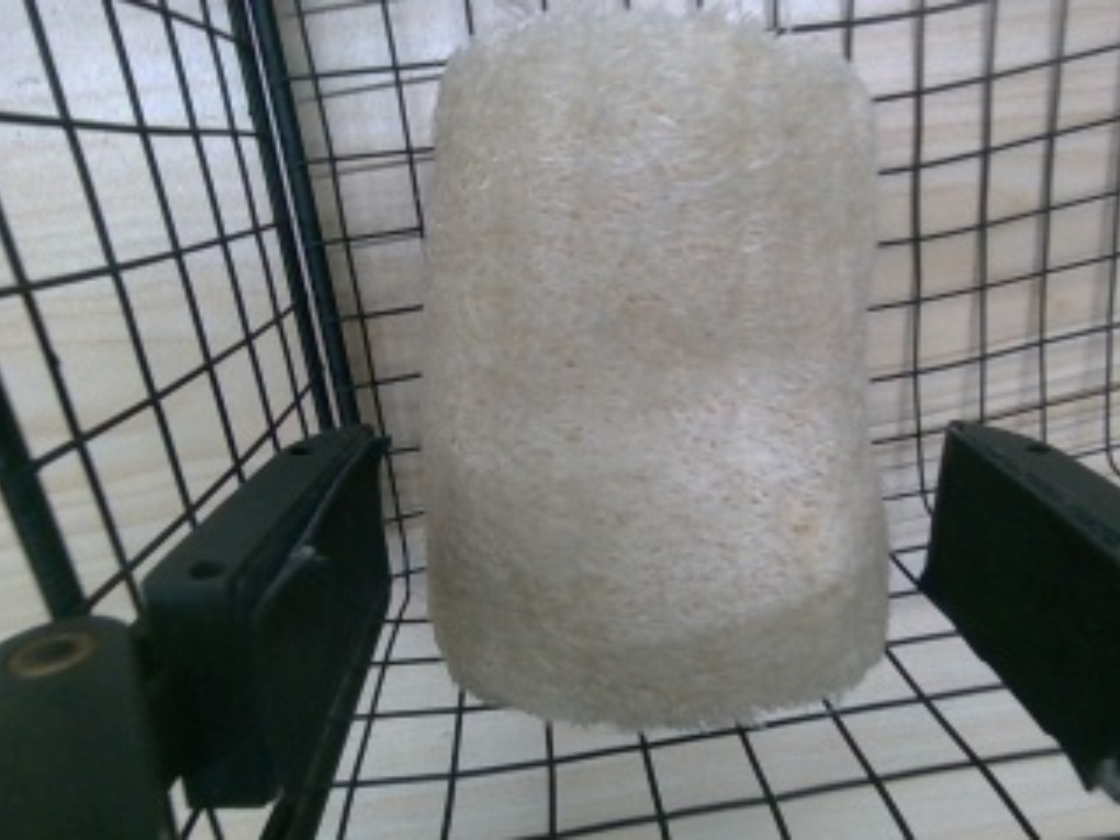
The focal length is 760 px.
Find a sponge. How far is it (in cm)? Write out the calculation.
Position in the image: (659, 530)
Endpoints: (425, 376), (862, 361)
Size in the image = √((862 - 425)² + (376 - 361)²) = 437 px
Real size ≈ 4.9 cm
Depth = focal length × real size / size in the image = 760 × 4.9 / 437 = 8.5 cm
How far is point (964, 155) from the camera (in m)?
0.14
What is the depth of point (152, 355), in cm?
13.7
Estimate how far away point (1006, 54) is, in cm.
13.2
